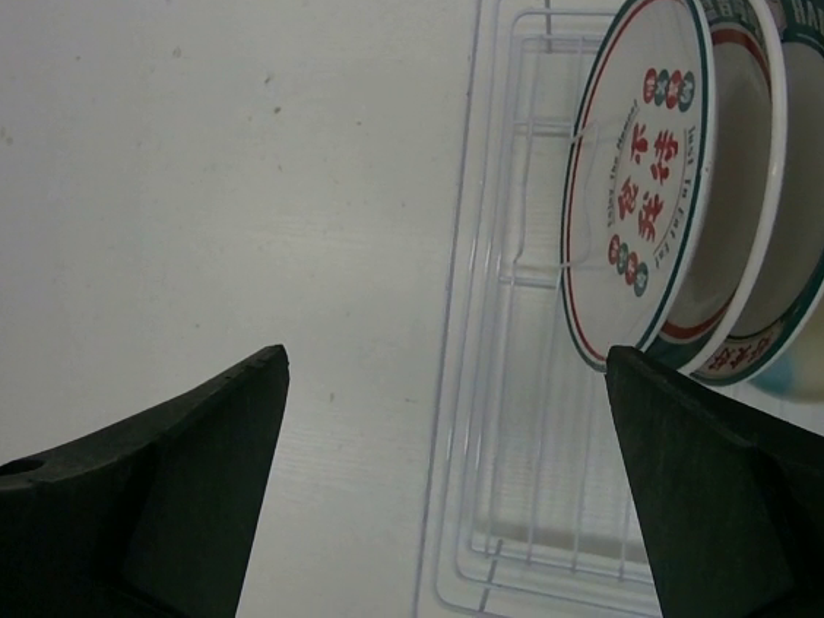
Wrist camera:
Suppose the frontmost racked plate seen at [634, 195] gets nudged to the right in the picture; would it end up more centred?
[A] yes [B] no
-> B
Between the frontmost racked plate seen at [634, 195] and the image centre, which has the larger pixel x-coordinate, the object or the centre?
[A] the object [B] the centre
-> A
